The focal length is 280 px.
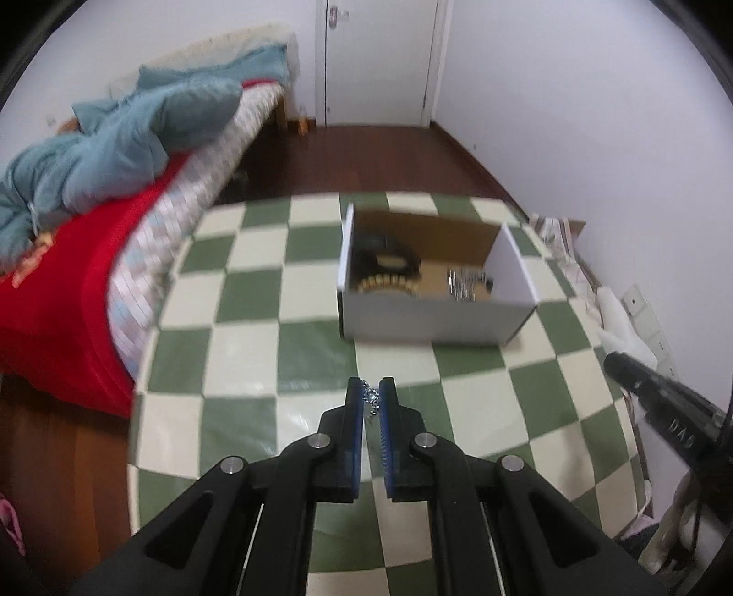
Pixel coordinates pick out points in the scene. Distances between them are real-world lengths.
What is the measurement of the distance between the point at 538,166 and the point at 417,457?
1.34m

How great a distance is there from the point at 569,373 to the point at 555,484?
0.13m

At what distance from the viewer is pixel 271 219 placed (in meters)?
0.38

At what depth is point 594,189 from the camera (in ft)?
2.25

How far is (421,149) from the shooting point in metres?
1.66

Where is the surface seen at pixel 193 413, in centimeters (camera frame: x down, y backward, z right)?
(9.6, -21.2, -16.4)

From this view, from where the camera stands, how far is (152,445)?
185mm

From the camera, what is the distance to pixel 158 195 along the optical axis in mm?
382

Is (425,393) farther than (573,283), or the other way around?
(573,283)

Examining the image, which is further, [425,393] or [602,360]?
[602,360]

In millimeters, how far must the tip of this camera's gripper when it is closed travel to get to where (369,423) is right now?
111

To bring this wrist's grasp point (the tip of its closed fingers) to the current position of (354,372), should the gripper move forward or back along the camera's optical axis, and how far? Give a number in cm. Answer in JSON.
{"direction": "forward", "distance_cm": 12.2}

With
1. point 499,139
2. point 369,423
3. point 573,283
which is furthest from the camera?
point 499,139

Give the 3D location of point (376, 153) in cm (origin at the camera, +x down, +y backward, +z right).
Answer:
(-98.0, -155.4, 4.7)

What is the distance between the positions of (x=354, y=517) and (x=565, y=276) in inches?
16.57

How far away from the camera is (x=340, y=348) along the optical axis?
266 mm

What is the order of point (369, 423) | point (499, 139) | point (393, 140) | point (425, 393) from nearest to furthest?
point (369, 423), point (425, 393), point (499, 139), point (393, 140)

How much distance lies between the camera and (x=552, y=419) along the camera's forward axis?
22.8 cm

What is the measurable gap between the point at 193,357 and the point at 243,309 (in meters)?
0.08

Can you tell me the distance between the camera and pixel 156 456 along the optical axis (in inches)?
7.08

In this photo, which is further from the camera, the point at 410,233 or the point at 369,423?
the point at 410,233

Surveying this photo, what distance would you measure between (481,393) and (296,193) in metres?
1.25

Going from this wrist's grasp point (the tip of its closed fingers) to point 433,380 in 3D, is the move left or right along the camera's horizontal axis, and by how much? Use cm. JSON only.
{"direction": "right", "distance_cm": 6.0}

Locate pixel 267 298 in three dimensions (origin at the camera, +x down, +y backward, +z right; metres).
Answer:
(-0.014, -0.296, -0.112)

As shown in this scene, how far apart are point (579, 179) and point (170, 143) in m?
1.26

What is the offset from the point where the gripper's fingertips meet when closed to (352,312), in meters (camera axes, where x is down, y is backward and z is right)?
(-0.034, -0.107, -0.014)

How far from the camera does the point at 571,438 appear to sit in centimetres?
21.5
